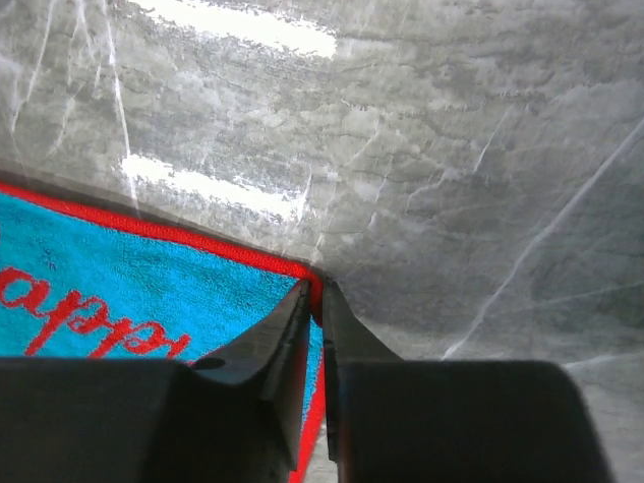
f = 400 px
Input: Camera distance of the spot at column 453, row 167 in centimetres? Round it.
Output: approx. 12 cm
Input: Camera distance of the spot at column 338, row 39 in centimetres? Round it.
Output: approx. 11 cm
Input: Camera distance of the spot at column 412, row 100 in centimetres? Round it.
Output: approx. 12 cm
